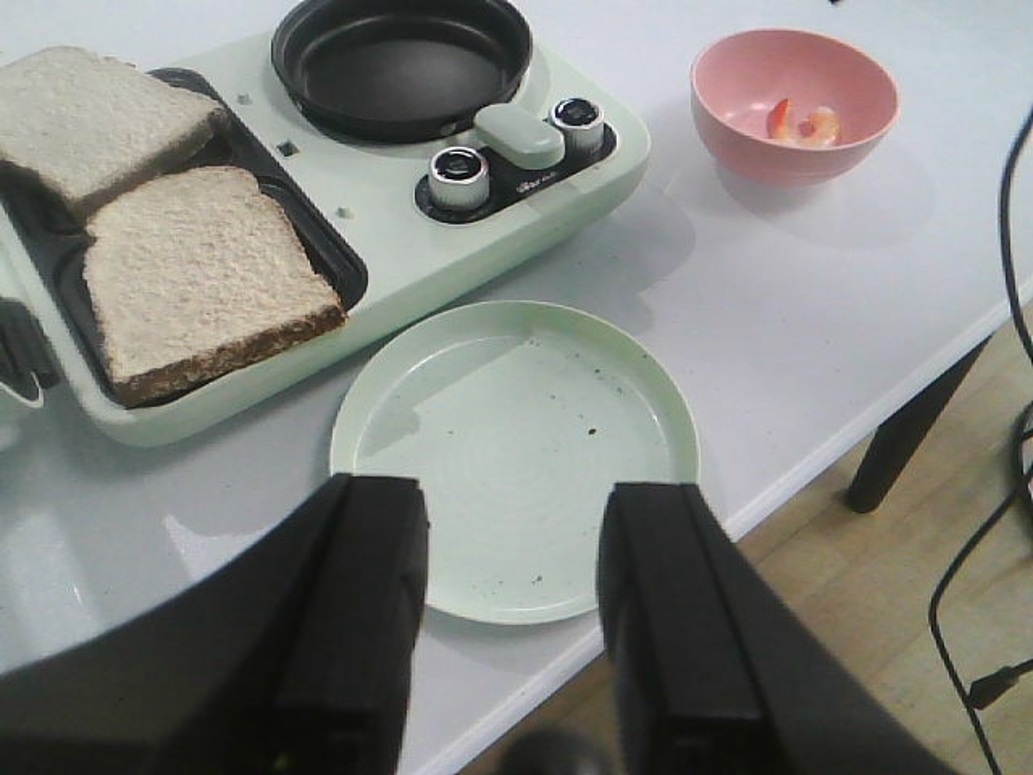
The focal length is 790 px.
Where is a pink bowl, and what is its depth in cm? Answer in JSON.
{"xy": [754, 68], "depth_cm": 57.2}
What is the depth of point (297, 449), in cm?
41.5
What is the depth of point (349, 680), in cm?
7.5
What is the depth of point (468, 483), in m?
0.40
